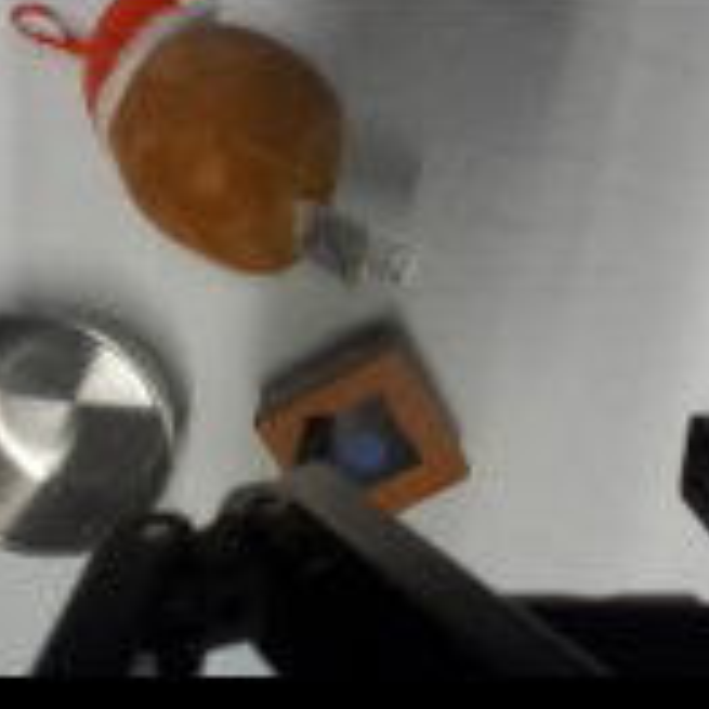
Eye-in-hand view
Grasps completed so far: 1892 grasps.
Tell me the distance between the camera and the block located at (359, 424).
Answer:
35.8 centimetres
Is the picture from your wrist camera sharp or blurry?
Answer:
It is rather blurry, with soft edges and little fine detail.
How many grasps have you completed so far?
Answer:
I have completed 1892 grasps so far.
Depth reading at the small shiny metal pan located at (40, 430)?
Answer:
39.1 centimetres
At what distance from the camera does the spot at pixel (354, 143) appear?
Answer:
35.0 centimetres
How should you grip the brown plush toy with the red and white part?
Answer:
Gently, around its soft body.
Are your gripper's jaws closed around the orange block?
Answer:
No, the block is resting on the white surface and isn't being held.
